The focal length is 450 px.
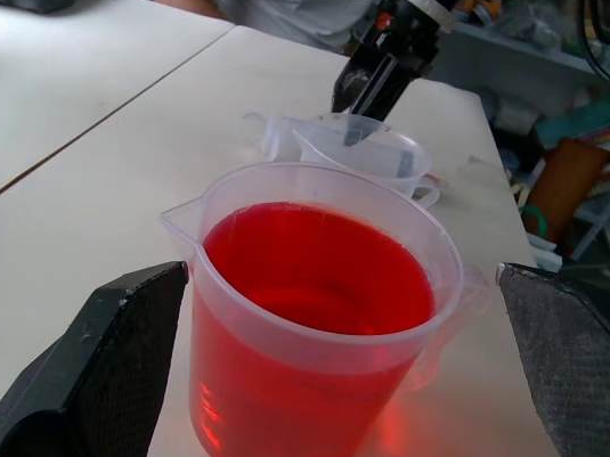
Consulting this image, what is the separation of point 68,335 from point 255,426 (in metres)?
0.10

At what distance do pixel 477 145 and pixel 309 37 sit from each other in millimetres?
536

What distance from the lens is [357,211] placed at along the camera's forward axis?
0.19m

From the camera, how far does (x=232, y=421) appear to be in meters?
0.15

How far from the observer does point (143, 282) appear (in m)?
0.08

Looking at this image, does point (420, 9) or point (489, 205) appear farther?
point (489, 205)

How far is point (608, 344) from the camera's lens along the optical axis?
66mm

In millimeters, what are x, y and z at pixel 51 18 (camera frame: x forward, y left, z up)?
(529, 299, 248)

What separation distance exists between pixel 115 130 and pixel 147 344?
13.14 inches

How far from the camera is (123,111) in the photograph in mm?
396

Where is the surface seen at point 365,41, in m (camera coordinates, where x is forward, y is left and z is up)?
(0.352, -0.047, 0.145)

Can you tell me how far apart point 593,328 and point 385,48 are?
0.31 m

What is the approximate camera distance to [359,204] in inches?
7.47

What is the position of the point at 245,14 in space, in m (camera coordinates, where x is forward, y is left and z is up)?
(0.910, 0.119, 0.430)

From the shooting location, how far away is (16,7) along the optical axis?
528 mm

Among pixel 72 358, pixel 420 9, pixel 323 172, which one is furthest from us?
pixel 420 9

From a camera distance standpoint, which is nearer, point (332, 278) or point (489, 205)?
point (332, 278)

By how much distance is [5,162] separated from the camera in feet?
0.99

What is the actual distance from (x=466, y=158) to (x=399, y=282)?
35.4cm

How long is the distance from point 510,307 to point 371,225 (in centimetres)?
9.7

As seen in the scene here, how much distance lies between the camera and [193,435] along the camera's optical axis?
189mm

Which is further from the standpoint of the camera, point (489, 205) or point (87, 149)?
point (489, 205)

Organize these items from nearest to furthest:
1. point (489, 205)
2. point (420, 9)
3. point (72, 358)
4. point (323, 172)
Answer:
point (72, 358)
point (323, 172)
point (420, 9)
point (489, 205)
